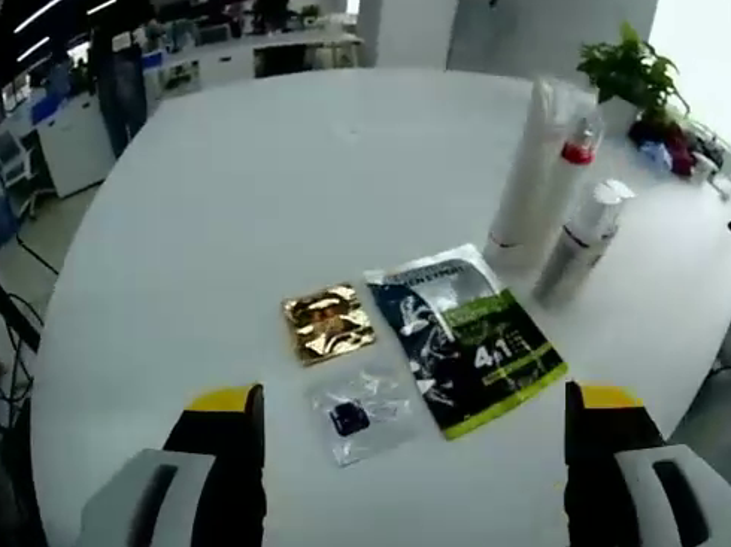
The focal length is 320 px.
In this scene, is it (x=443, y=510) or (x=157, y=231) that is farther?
(x=157, y=231)

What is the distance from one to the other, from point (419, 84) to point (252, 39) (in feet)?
7.34

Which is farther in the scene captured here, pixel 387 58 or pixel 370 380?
pixel 387 58

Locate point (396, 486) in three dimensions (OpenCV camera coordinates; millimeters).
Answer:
(15, 134, 164)

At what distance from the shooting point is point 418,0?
182.7 centimetres

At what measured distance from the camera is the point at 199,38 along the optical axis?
101.34 inches

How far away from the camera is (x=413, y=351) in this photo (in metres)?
0.23

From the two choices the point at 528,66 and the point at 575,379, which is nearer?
the point at 575,379

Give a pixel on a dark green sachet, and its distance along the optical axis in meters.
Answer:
(470, 337), 0.235 meters

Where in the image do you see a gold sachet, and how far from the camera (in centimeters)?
(325,322), 24.9 centimeters

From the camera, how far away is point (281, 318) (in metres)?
0.25

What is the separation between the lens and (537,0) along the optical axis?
158.6 cm

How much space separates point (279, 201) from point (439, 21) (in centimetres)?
273.6

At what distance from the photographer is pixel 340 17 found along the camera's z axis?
363.3cm

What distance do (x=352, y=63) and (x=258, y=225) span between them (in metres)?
2.78

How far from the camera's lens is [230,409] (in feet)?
0.30

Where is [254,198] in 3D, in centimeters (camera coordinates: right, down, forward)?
(-13.8, -8.8, 36.3)

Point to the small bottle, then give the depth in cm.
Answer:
(584, 240), 19.4 cm

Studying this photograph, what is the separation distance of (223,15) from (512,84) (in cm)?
393.5

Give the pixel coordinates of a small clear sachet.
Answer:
(358,410)

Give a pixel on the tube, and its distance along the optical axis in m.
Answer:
[531, 170], 0.208 m

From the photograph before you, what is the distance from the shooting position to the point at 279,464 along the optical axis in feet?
0.57
